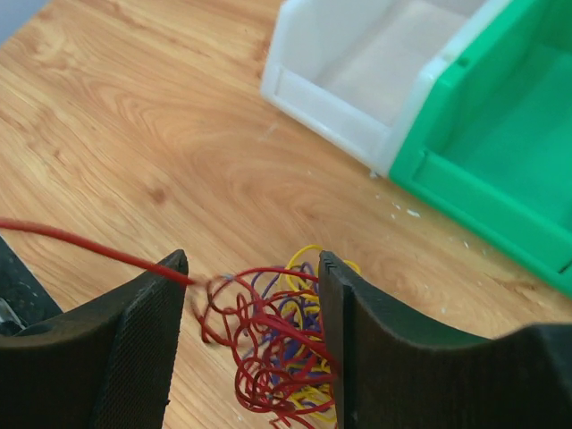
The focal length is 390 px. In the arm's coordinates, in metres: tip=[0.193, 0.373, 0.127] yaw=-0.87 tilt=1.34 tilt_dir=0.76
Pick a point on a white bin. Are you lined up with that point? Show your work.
White bin: pixel (360, 55)
Going straight down, the gripper lands at: (301, 318)
Gap right in the picture ≈ 0.060 m
Gap up in the picture ≈ 0.217 m
Picture right, in the arm's axes = (cos(yaw), sin(yaw)) = (cos(-0.87), sin(-0.87)) = (0.645, -0.764)
Picture up, in the arm's axes = (-sin(yaw), cos(yaw)) = (0.764, 0.645)
Move = gap right * picture right + gap up * picture up = 0.060 * (0.645, -0.764) + 0.217 * (0.764, 0.645) = (0.204, 0.094) m
Target = tip + move = (0.193, 0.373) + (0.204, 0.094) = (0.397, 0.467) m
Length of the move = sqrt(0.204^2 + 0.094^2) = 0.225 m
Lined up (within 0.02 m)? 0.225 >= 0.02, so no
